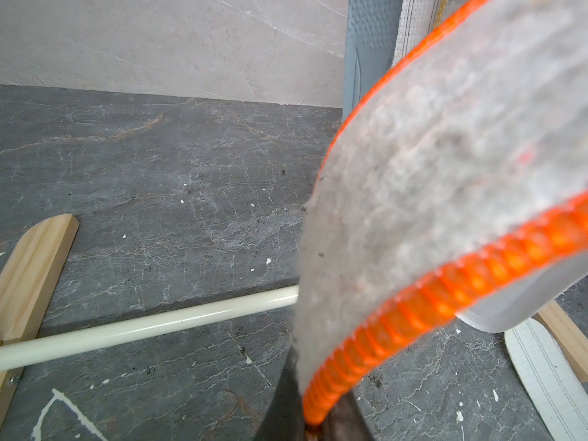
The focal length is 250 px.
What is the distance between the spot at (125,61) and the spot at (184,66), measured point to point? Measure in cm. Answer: 8.3
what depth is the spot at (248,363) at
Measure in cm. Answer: 18.6
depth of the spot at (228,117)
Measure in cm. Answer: 38.2
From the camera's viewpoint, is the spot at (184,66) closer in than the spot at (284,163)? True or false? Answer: False.
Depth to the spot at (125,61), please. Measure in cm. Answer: 38.2
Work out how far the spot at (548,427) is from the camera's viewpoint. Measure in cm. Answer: 17.0
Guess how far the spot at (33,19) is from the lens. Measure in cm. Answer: 34.2
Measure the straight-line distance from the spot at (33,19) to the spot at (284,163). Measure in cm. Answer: 37.0
